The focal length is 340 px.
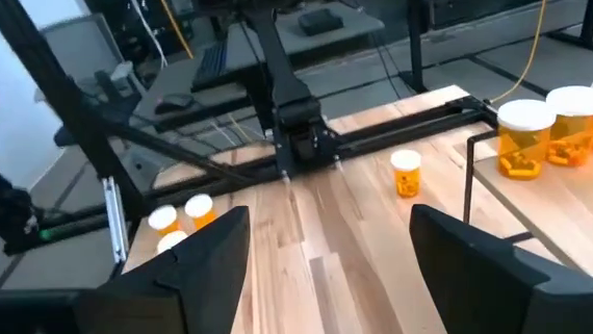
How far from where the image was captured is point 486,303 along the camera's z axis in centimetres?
6.9

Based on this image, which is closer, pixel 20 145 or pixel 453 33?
pixel 20 145

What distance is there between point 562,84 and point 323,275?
250.5 centimetres

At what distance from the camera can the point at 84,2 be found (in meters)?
2.79

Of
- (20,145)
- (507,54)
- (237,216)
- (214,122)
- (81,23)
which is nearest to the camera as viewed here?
(237,216)

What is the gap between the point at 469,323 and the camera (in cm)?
7.5

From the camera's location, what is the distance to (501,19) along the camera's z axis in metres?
3.42

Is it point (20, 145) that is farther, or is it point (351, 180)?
point (20, 145)

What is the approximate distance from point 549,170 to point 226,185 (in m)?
0.53

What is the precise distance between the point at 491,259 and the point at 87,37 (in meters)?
2.79

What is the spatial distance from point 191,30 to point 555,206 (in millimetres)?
3559

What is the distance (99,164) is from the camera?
2.005 feet

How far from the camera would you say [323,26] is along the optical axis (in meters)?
0.97

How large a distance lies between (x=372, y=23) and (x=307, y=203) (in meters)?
0.63

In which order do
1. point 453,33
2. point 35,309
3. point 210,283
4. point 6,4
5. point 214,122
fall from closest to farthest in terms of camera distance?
point 35,309
point 210,283
point 6,4
point 214,122
point 453,33

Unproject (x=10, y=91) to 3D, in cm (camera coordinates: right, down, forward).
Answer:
(-201.8, -53.7, 240.9)

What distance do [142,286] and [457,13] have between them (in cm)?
398.8

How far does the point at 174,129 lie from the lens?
0.96 meters

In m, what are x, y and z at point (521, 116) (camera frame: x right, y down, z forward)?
(0.201, -0.045, 0.295)

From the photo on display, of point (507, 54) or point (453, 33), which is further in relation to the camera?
point (453, 33)

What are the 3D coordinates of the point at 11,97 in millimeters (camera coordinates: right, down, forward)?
(-2019, -495, 2421)

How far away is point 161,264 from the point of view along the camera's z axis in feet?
0.22

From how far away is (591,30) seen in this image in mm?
2505
